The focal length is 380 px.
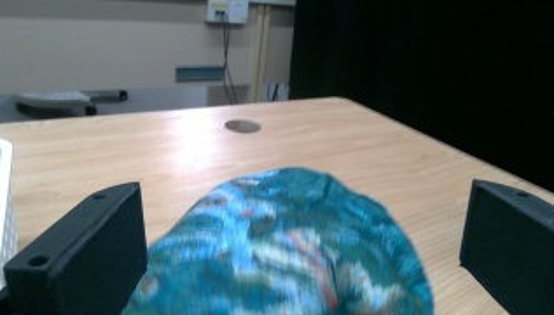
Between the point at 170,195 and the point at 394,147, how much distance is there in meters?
0.307

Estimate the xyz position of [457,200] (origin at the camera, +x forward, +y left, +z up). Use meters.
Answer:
(0.399, -0.187, -0.045)

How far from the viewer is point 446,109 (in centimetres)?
127.9

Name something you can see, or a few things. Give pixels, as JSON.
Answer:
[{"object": "cloth", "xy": [278, 282]}]

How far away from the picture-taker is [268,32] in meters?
1.609

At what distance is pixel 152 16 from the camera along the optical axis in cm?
137.1

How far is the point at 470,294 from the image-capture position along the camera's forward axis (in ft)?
0.894

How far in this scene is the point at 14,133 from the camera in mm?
411

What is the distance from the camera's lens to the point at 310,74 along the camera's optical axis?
58.53 inches

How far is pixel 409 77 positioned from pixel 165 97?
1259 millimetres

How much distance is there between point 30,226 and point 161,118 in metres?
0.258

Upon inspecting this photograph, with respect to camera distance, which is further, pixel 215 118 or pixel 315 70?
pixel 315 70

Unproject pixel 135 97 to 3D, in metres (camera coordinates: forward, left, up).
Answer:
(2.183, 0.824, 0.349)

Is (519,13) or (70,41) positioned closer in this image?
(519,13)

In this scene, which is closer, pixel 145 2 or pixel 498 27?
pixel 498 27

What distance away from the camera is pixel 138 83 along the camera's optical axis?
1.452m

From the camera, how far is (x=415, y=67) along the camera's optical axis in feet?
4.453

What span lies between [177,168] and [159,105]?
179.3 centimetres
